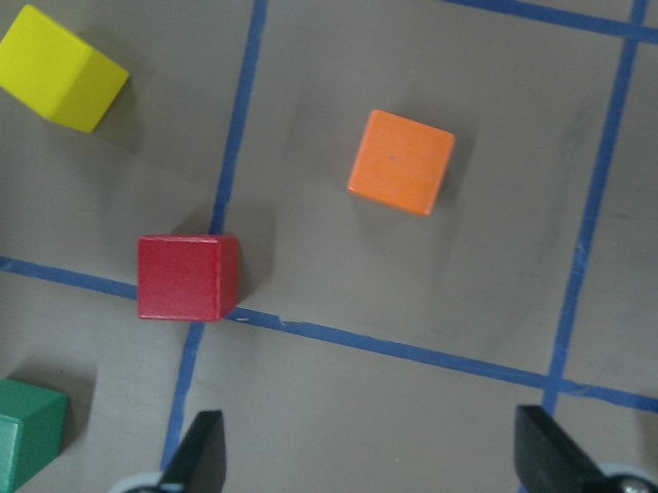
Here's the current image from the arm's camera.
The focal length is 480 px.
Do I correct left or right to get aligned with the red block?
left
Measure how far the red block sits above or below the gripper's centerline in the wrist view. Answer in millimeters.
up 29
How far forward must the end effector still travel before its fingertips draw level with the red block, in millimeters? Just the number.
122
